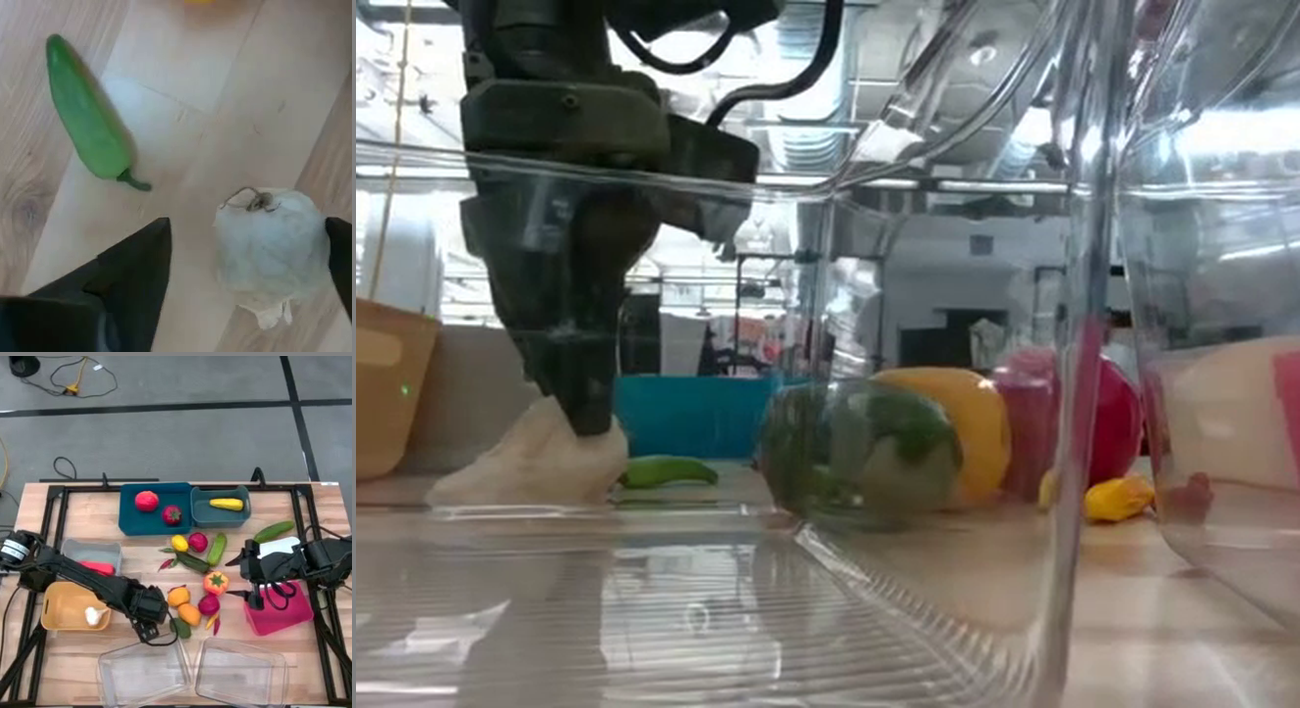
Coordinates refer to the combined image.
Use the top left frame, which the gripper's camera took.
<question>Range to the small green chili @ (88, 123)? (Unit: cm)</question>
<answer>11.1 cm.</answer>
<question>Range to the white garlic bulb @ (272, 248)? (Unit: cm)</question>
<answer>10.0 cm.</answer>
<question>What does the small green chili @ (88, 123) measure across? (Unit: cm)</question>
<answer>1.9 cm.</answer>
